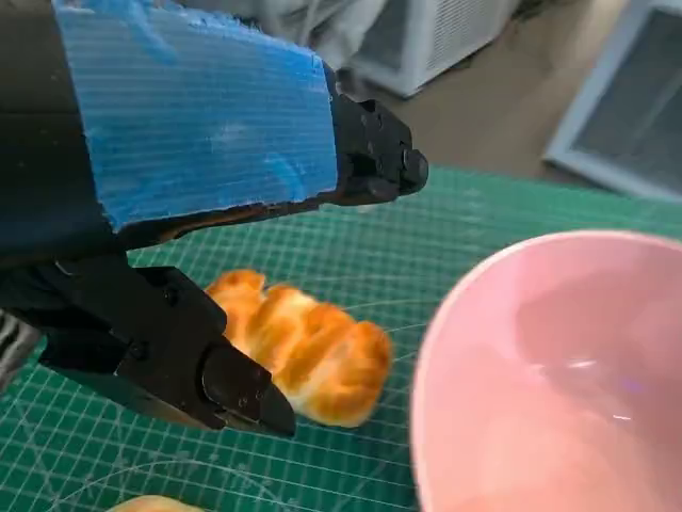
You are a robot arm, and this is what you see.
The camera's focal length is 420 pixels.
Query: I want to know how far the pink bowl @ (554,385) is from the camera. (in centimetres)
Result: 23.8 centimetres
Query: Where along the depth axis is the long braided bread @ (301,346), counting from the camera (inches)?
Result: 8.2 inches
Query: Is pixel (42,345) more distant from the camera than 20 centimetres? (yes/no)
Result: yes
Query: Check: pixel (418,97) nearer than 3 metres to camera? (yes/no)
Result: yes
